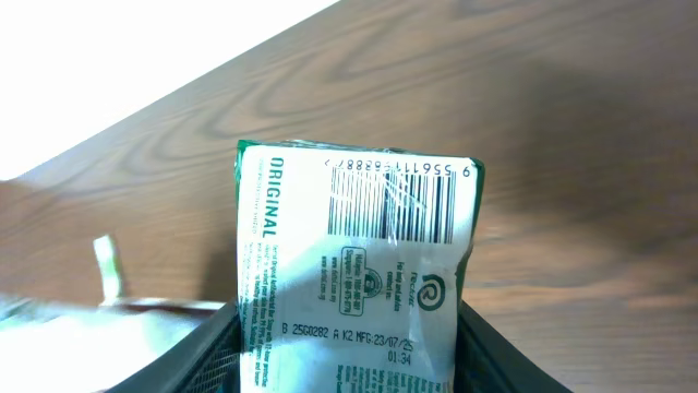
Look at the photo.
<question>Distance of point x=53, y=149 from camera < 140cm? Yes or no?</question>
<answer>Yes.</answer>
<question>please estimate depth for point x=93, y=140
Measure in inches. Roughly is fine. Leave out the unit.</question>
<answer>25</answer>
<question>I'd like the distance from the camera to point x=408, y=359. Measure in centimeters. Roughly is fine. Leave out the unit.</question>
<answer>7</answer>
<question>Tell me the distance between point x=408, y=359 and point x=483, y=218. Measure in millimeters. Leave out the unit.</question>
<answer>201</answer>
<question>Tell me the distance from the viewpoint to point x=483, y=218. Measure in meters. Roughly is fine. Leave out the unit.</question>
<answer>0.25</answer>
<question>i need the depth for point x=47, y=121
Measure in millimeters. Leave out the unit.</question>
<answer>604</answer>
